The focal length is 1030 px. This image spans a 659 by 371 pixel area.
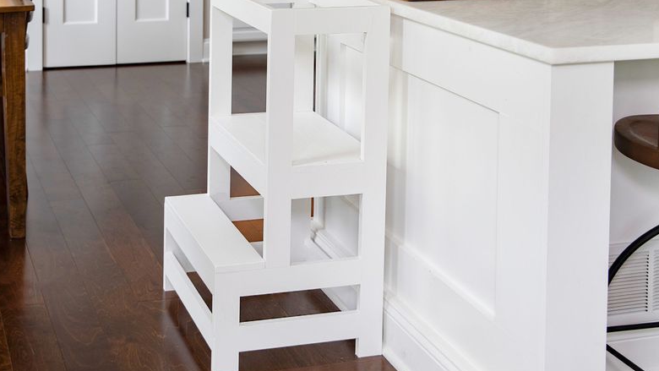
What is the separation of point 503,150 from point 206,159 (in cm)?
250

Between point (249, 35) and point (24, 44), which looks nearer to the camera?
point (24, 44)

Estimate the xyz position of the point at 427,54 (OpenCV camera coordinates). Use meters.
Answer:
(0.21, -0.29, 2.27)

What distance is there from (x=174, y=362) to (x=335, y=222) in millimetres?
673

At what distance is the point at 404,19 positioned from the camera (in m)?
2.36

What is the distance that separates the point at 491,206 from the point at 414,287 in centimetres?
45

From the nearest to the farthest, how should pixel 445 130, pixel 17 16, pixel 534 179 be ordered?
1. pixel 534 179
2. pixel 445 130
3. pixel 17 16

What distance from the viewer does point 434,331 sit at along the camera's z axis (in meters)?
2.35

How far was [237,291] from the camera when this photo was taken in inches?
94.5

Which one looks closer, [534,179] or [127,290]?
[534,179]

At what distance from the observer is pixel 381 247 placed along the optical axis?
2.48 m

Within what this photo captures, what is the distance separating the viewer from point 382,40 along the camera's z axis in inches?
92.1

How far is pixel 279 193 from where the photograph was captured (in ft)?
7.69

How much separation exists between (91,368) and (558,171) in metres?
1.23

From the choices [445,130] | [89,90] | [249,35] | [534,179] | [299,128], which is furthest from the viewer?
[249,35]

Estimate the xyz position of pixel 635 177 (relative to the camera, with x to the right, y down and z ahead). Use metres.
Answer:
(0.67, -0.02, 2.28)

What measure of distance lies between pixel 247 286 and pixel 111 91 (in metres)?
3.52

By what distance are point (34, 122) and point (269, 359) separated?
9.15 feet

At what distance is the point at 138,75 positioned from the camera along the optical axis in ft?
20.2

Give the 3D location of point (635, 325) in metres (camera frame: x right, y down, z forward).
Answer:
(0.68, 0.31, 2.31)

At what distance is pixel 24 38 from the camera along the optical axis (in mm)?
3235

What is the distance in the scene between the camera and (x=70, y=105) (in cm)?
531
